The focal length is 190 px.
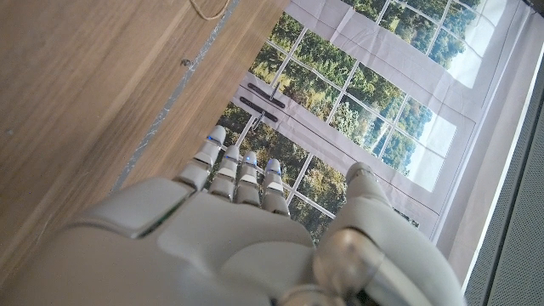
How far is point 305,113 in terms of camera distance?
576mm

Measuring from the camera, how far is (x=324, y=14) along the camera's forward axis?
0.634m

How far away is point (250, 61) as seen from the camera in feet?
1.793

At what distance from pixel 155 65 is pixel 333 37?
59.6cm

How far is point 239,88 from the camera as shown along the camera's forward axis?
560 mm

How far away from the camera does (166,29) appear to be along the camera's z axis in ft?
0.647

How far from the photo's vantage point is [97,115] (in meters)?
0.174

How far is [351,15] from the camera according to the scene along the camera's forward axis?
0.645 m

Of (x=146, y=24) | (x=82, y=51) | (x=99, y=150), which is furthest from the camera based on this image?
(x=99, y=150)

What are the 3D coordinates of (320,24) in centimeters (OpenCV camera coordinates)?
(15.1, -41.6, 62.7)

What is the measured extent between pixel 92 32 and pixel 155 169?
240 millimetres

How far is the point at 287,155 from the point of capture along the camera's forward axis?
55.5cm

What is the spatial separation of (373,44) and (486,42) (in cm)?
45.1

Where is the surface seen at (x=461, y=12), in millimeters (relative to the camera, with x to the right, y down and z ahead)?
(684, -500, 693)

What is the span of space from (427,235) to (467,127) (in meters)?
0.377

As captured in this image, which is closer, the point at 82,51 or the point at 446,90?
the point at 82,51

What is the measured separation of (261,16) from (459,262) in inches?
34.53

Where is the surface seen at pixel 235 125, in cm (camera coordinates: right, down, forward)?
(-11.7, -9.2, 54.6)

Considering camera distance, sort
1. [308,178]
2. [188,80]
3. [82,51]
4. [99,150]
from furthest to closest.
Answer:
[308,178] → [188,80] → [99,150] → [82,51]

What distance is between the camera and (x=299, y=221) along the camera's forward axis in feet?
1.786

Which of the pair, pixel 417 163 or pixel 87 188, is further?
pixel 417 163

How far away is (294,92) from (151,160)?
42.2 cm

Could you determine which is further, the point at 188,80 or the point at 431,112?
the point at 431,112
